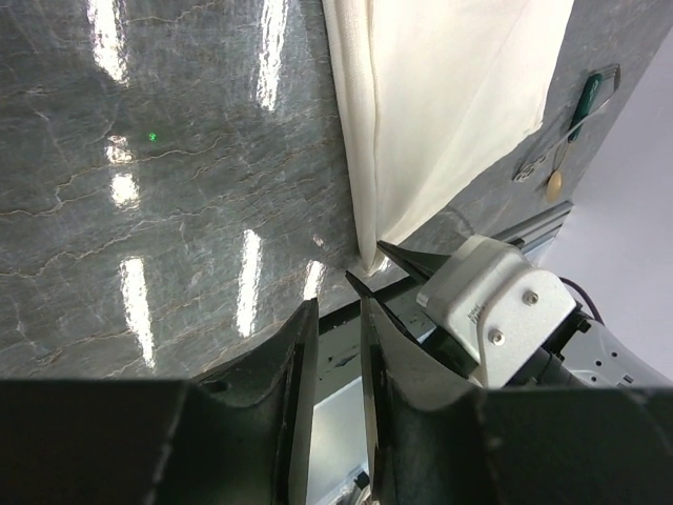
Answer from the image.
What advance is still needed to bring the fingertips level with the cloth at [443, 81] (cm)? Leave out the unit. 17.8
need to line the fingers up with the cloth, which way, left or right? right
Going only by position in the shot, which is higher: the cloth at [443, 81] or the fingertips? the cloth at [443, 81]
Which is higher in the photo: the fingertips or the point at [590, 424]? the fingertips
